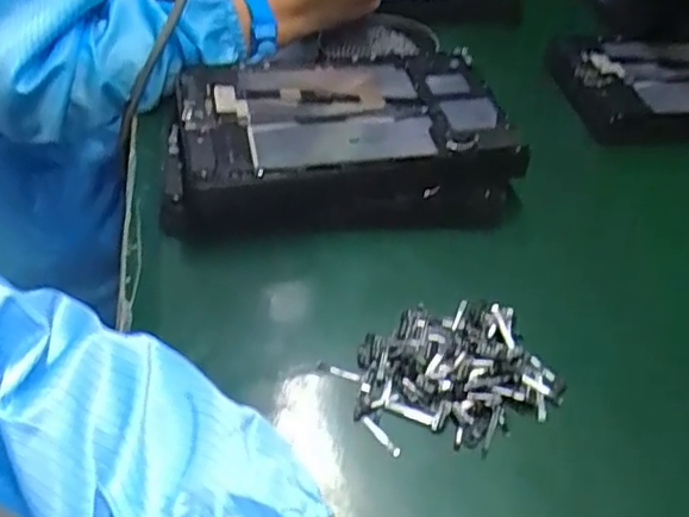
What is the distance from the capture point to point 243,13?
24.75 inches

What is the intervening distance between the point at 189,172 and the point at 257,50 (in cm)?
20.2

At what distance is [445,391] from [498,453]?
0.143ft

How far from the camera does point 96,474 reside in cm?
31.8

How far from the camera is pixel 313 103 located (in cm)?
55.0

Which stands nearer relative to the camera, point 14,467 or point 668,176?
point 14,467

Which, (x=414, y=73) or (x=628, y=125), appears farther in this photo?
(x=628, y=125)

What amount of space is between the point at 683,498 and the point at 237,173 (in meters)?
0.332

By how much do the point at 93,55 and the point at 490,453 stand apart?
1.413 ft

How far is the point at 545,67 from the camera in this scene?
2.282 ft

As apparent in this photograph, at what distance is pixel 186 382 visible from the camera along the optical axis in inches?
13.67

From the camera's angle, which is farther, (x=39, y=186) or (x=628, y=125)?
(x=39, y=186)

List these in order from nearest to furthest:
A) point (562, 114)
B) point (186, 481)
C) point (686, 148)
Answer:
point (186, 481)
point (562, 114)
point (686, 148)

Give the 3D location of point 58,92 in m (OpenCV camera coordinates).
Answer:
(-0.231, -0.134, 0.580)

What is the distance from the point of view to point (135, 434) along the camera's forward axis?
1.009 feet

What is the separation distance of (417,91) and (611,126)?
0.702ft

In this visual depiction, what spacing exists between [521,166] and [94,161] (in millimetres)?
446

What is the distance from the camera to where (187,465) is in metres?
0.308

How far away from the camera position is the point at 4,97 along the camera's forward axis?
1.926ft

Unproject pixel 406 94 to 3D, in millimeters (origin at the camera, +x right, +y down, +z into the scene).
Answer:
(49, -130, 575)

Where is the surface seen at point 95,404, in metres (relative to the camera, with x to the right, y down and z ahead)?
(-0.114, 0.067, 0.328)

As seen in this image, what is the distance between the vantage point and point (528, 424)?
409mm

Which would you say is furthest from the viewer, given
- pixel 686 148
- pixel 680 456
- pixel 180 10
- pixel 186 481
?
pixel 686 148
